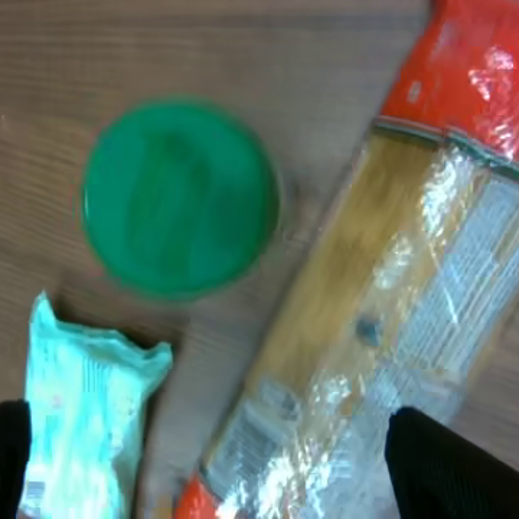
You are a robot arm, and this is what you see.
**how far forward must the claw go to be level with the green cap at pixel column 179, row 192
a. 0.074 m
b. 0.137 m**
a

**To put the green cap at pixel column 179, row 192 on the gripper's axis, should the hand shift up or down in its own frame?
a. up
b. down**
a

